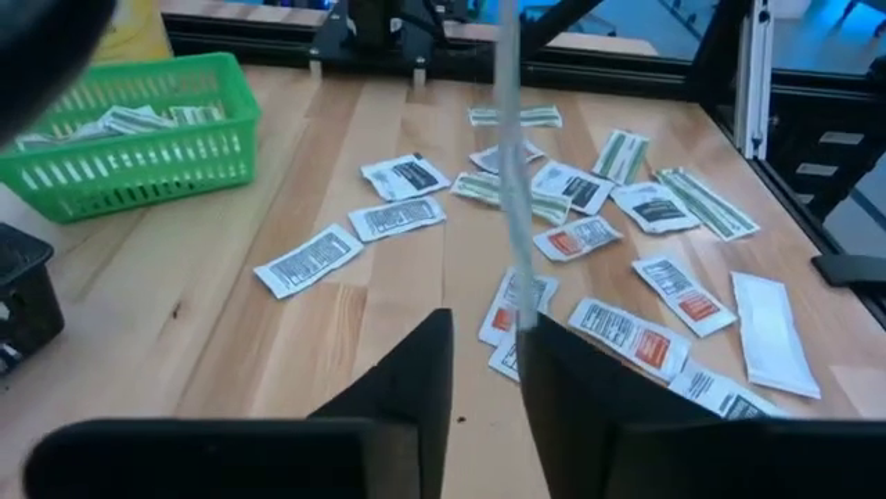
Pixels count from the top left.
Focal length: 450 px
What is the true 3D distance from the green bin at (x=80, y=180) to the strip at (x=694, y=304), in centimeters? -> Roughly 38.5 centimeters.
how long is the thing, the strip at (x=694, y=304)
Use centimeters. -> Around 6.1 centimeters, longest side.
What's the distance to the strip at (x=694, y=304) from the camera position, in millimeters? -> I'd say 278 millimeters.
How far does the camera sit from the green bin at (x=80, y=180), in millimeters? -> 270 millimeters.
